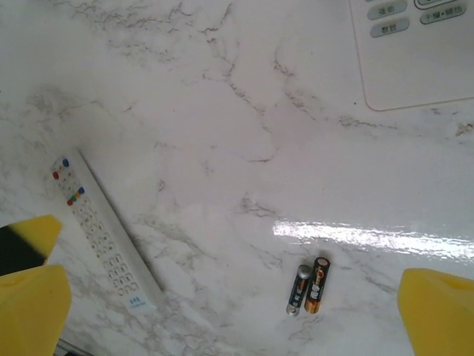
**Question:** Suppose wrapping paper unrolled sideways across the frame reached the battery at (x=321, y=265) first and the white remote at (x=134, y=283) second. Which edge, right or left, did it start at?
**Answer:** right

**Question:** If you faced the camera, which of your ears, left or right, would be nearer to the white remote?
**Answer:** right

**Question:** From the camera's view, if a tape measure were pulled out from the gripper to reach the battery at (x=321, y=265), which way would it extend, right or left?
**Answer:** right

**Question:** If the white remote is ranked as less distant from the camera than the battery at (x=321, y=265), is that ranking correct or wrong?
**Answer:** wrong

